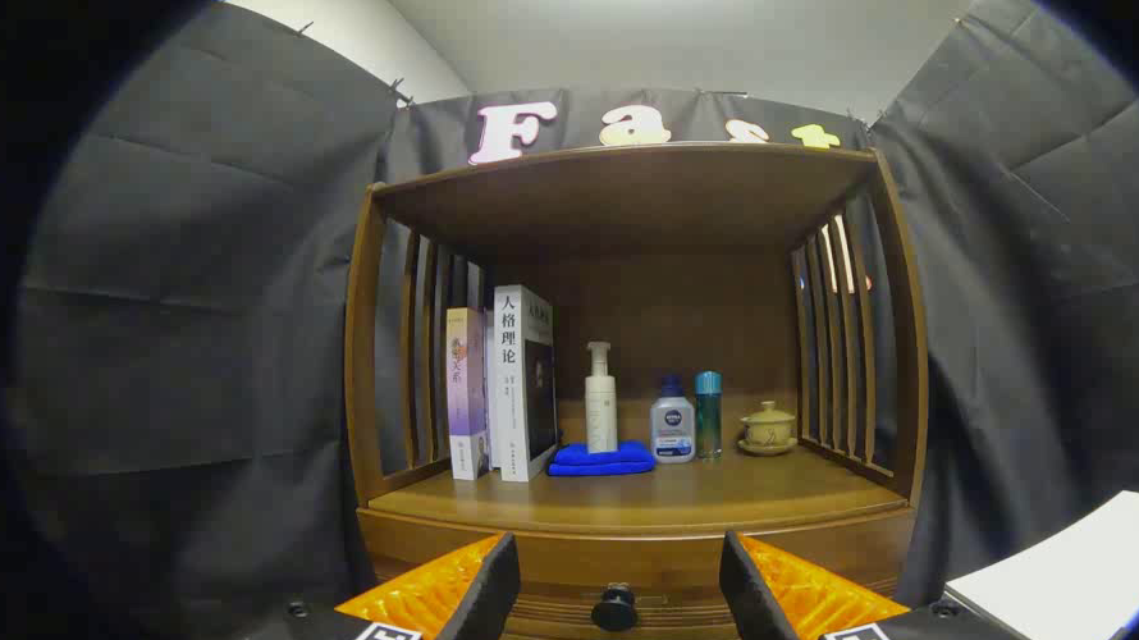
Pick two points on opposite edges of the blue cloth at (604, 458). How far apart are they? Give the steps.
Physical size ≈ 12.9 cm
Opposite edges: (551, 460), (652, 457)
Apparent size = sqrt((652 - 551)^2 + (460 - 457)^2) = 101 px
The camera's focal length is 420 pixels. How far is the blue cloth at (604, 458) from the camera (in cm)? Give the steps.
Depth = focal length * physical size / apparent size = 420 * 12.9 / 101 = 53.6 cm
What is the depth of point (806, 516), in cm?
31.9
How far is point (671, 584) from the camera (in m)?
0.311
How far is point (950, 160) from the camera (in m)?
0.836
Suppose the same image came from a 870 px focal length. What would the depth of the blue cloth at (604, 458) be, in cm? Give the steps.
Depth = focal length * physical size / apparent size = 870 * 12.9 / 101 = 111.1 cm
